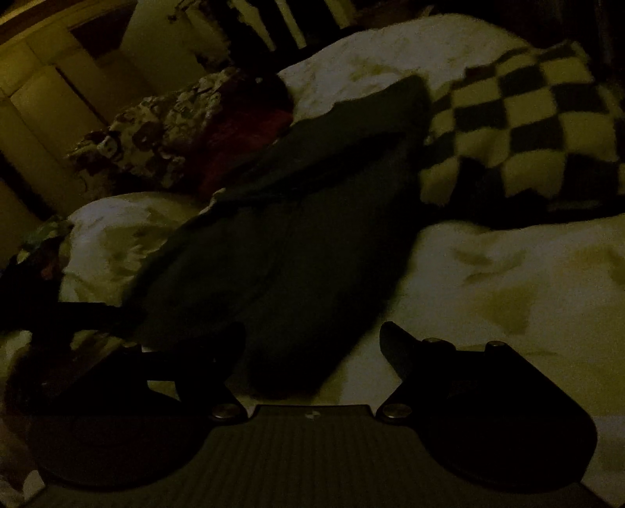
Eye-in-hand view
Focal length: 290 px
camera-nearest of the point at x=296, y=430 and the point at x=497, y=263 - the point at x=296, y=430
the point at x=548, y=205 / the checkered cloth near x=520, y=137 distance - 59 millimetres
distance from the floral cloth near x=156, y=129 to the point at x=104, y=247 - 332 millimetres
